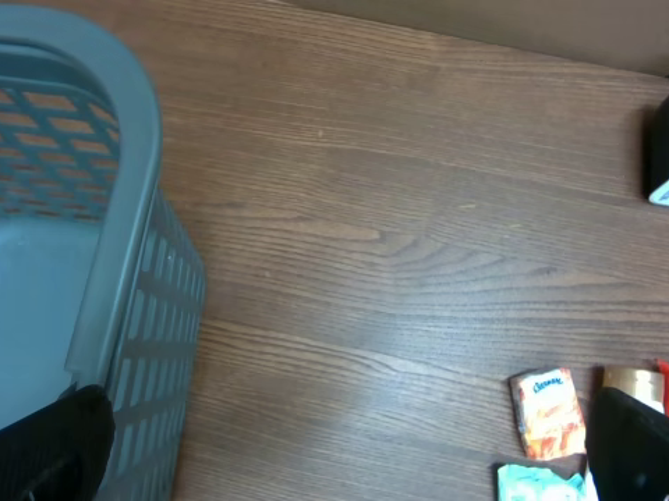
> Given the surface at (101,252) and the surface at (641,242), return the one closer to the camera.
The surface at (101,252)
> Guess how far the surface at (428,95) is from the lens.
51.3 centimetres
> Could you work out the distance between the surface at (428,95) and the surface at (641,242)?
28.1 centimetres
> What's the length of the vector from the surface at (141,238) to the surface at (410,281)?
32.0 centimetres
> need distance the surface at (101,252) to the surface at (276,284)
28.6 centimetres
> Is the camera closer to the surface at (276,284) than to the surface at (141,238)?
No
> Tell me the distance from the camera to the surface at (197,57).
52.3 centimetres
